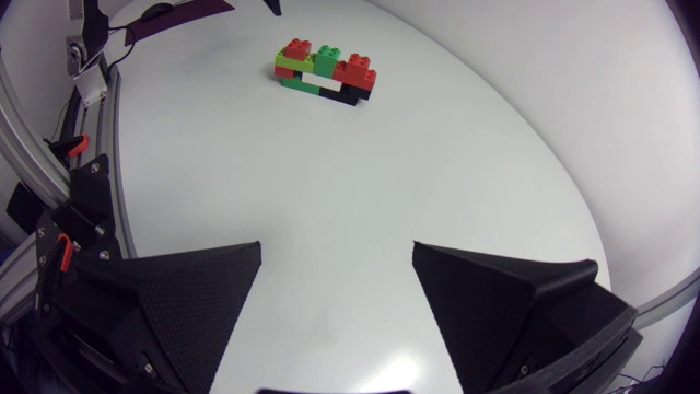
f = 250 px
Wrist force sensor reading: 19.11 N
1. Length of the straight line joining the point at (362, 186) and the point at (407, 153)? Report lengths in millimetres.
99 mm
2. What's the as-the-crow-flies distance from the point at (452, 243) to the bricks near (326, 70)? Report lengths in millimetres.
301 mm
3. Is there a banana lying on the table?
No, there is no banana on the table.
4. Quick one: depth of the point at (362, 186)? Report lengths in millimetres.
310 mm
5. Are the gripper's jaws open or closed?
They are open.
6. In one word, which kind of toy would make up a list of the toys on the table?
Bricks
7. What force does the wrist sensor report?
19.11 N
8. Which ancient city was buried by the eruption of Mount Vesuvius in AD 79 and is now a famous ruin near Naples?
Pompeii
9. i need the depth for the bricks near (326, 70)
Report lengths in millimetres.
345 mm
